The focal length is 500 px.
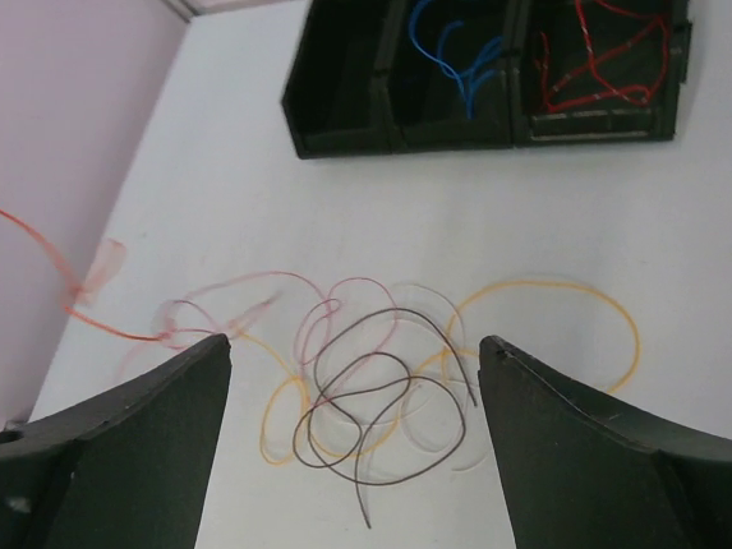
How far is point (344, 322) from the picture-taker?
1.658 feet

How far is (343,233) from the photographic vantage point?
0.540 meters

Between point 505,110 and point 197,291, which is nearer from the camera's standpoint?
point 505,110

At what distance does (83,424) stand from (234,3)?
2.884 ft

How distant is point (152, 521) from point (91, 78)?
838 millimetres

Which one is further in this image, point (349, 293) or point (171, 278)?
point (171, 278)

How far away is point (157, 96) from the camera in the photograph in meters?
0.848

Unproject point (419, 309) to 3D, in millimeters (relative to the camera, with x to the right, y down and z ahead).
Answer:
(50, 33, 470)

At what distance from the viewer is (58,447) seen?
6.6cm

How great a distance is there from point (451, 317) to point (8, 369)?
68.4 centimetres

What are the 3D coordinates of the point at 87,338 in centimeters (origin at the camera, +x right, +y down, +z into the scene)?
(-40.1, 9.3, 70.5)

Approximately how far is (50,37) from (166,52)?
0.188 m

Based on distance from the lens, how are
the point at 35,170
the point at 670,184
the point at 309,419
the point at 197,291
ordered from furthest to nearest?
the point at 35,170
the point at 197,291
the point at 309,419
the point at 670,184

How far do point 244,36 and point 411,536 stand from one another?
69.5 centimetres

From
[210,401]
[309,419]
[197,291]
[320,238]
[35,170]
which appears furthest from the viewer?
[35,170]

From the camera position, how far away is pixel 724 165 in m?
0.384

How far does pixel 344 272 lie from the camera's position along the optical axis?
0.524m

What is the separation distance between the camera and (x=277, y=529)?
0.471m

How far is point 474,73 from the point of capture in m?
0.510

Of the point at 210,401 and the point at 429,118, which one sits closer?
the point at 210,401

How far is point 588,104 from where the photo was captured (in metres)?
0.443

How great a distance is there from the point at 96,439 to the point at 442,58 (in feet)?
1.783

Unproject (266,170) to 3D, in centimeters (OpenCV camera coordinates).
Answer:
(-12.5, -13.0, 62.8)
